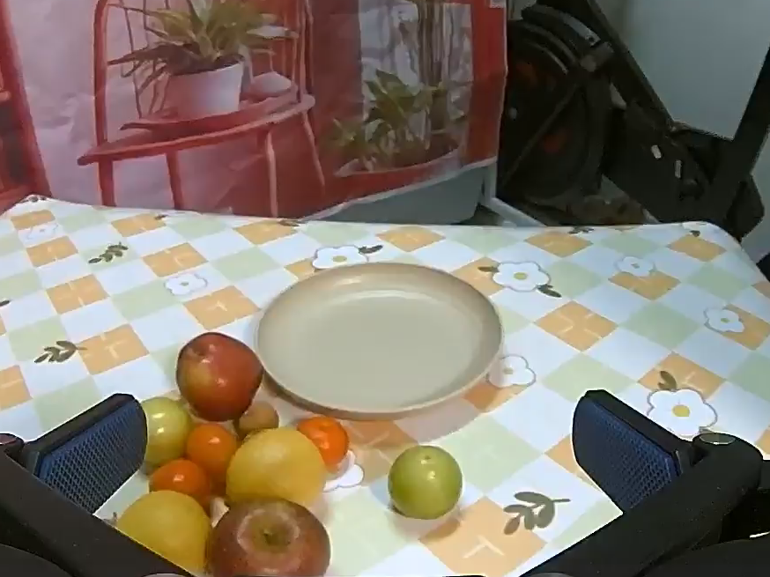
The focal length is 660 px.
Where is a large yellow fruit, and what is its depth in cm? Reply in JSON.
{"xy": [275, 462], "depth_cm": 36.9}
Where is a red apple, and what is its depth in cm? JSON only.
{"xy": [218, 375], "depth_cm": 43.8}
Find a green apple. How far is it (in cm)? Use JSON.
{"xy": [424, 480], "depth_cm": 36.7}
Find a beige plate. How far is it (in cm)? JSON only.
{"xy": [381, 336], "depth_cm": 54.4}
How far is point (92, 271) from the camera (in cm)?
65.4
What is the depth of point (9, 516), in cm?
6.8
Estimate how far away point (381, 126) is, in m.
1.369
